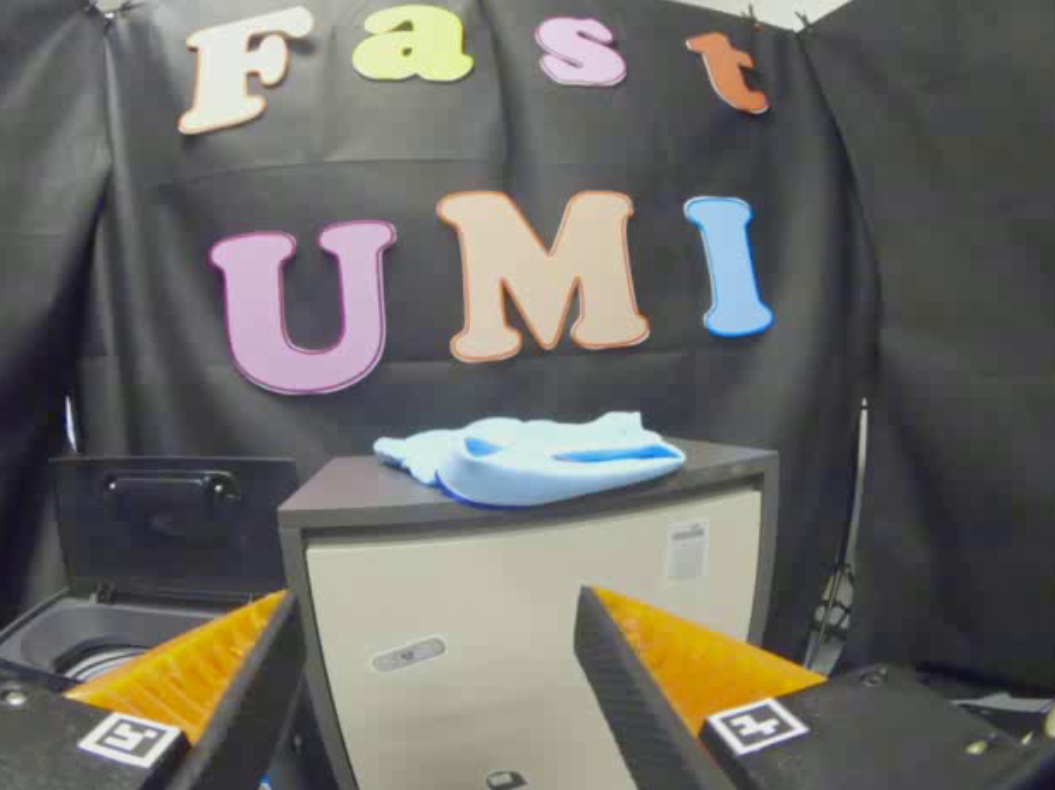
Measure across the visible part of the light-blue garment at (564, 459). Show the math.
True size ≈ 22.2 cm
Edge pixels: (400, 467), (684, 454)
Apparent size = √((684 - 400)² + (467 - 454)²) = 284 px
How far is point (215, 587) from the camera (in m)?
0.613
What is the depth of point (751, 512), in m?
0.394
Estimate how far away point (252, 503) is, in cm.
62.5
